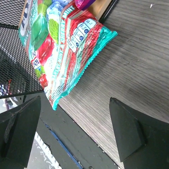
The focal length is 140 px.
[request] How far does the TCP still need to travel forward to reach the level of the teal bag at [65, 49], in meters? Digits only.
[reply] 0.043
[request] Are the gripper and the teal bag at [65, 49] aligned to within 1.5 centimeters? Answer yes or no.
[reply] No
